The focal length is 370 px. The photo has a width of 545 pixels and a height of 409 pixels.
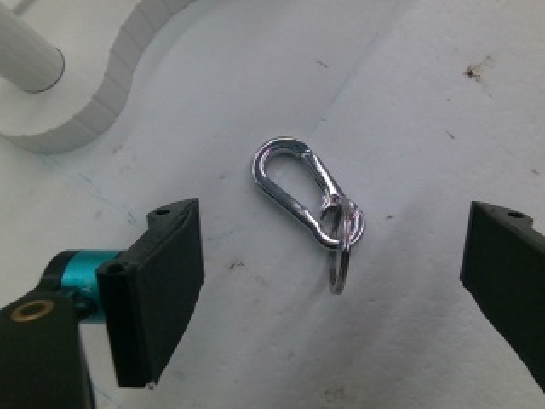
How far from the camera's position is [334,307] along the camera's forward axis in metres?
0.124

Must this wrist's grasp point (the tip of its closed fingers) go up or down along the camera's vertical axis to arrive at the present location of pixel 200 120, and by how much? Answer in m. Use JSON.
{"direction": "up", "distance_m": 0.040}

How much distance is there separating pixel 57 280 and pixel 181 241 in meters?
0.025

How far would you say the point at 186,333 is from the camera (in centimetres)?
12.9

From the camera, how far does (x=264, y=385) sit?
122 mm

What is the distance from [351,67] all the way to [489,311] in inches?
3.98

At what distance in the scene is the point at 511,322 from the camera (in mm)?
75

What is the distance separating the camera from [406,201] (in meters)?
0.129

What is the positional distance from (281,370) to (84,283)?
0.074 metres

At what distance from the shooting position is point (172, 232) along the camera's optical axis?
84mm

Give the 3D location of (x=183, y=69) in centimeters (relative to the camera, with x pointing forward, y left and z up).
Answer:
(15.2, 3.6, 5.5)

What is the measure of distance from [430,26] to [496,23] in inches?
1.02

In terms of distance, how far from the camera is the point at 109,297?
6.6 cm

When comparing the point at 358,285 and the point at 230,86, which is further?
the point at 230,86

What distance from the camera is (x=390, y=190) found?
0.428ft

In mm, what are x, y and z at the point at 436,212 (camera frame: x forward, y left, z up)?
(127, -58, -3)

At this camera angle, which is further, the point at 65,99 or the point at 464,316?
the point at 65,99

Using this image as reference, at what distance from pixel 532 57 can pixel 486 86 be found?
0.022 m

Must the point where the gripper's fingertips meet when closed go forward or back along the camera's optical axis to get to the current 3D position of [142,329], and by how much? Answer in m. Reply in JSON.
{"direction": "back", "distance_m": 0.045}

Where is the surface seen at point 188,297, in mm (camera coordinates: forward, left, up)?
(89, 20, -22)

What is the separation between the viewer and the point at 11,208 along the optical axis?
0.485ft

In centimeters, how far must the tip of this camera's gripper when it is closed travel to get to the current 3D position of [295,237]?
2.1

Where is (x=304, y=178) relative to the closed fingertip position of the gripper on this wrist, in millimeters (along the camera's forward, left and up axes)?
(23, 5, 17)
